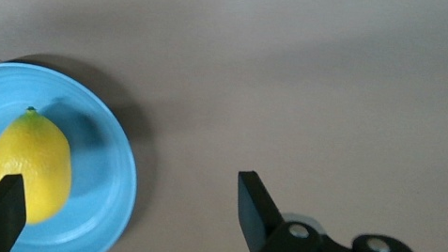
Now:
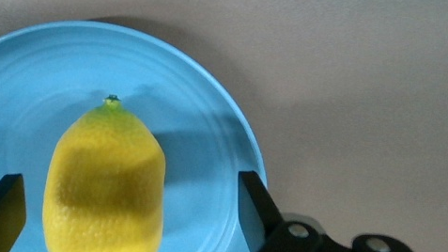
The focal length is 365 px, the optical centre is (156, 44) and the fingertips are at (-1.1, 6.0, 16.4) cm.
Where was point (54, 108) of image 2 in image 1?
[1, 117]
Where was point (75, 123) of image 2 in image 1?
[7, 126]
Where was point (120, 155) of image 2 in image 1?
[31, 144]
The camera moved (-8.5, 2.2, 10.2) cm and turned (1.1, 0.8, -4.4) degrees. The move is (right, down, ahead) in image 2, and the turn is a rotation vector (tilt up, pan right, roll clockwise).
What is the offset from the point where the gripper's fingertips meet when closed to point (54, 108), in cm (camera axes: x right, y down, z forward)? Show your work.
Same point in image 1: (1, 117)
Lens distortion: small
Without the rotation = (1, 117) rotated by (-1.1, -0.8, 4.4) degrees = (-11, 112)
Shift in x = -11 - 54 = -65 px
Pixels from centre = -11 - 156 = -167 px
Depth = (focal length * move right - pixels from centre * move ahead) / shift = (365 * (-8.5) - (-167) * 10.2) / (-65) = (-3102.5 - (-1703.4)) / (-65) = -1399.1 / (-65) = 21.5 cm
Right of the camera = (x - centre x) * depth / focal length = (54 - 156) * 21.5 / 365 = -6.0 cm
Down from the camera = (y - centre y) * depth / focal length = (108 - 44) * 21.5 / 365 = 3.8 cm
Offset = (right, down, depth) - fingertips = (-6.0, 3.8, 21.5) - (-1.1, 6.0, 16.4) = (-4.9, -2.2, 5.1) cm
Would the fingertips close on that exact spot? no
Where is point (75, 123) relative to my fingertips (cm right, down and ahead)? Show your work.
Same point in image 1: (7, 126)
Lens distortion: small
Without the rotation = (7, 126) rotated by (-1.1, -0.8, 4.4) degrees = (-6, 122)
Shift in x = -6 - 75 = -81 px
Pixels from centre = -6 - 156 = -162 px
Depth = (focal length * move right - pixels from centre * move ahead) / shift = (365 * (-8.5) - (-162) * 10.2) / (-81) = (-3102.5 - (-1652.4)) / (-81) = -1450.1 / (-81) = 17.9 cm
Right of the camera = (x - centre x) * depth / focal length = (75 - 156) * 17.9 / 365 = -4.0 cm
Down from the camera = (y - centre y) * depth / focal length = (123 - 44) * 17.9 / 365 = 3.9 cm
Offset = (right, down, depth) - fingertips = (-4.0, 3.9, 17.9) - (-1.1, 6.0, 16.4) = (-2.9, -2.1, 1.5) cm
Would the fingertips close on that exact spot? no
